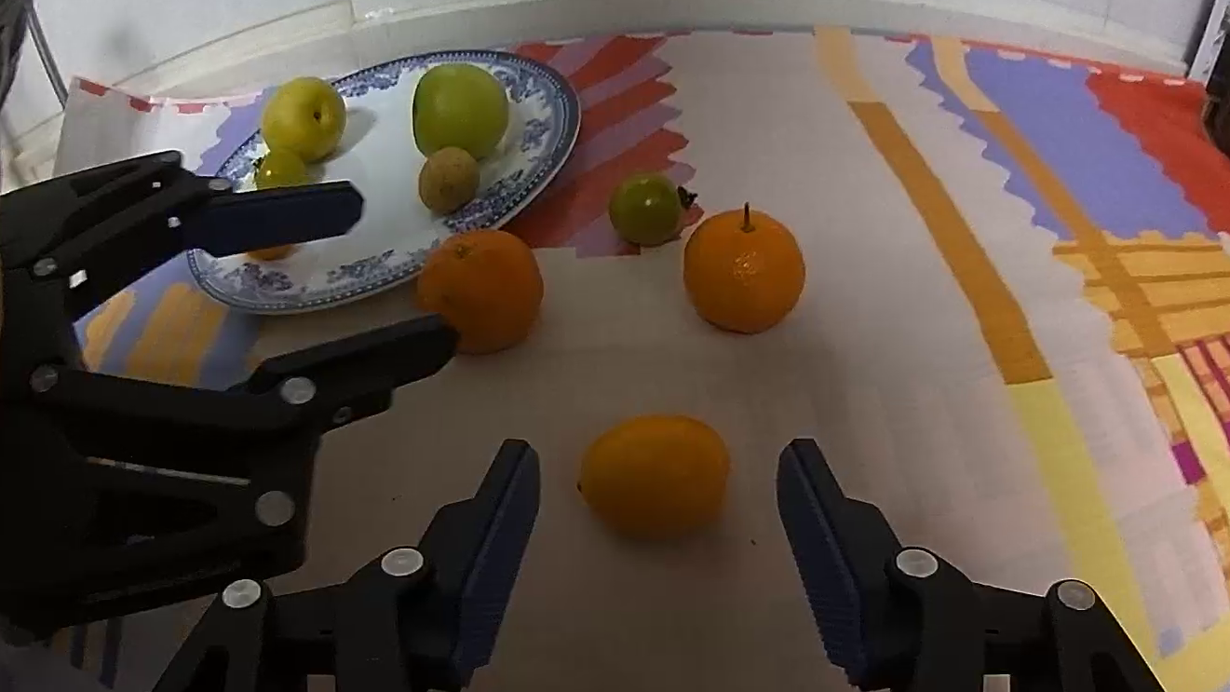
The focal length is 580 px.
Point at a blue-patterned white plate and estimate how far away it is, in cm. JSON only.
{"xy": [383, 251], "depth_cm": 20.8}
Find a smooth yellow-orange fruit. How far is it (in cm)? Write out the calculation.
Position in the image: (652, 478)
Edge pixels: (580, 474), (726, 480)
Span in the image = √((726 - 580)² + (480 - 474)²) = 146 px
Physical span ≈ 3.5 cm
Depth = focal length · physical span / span in the image = 580 · 3.5 / 146 = 13.9 cm
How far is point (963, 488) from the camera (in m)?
0.147
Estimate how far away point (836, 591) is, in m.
0.075
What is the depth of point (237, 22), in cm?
29.5
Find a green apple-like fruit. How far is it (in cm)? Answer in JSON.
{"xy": [461, 108], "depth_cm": 22.7}
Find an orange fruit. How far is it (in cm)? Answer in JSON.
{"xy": [481, 280], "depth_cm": 16.6}
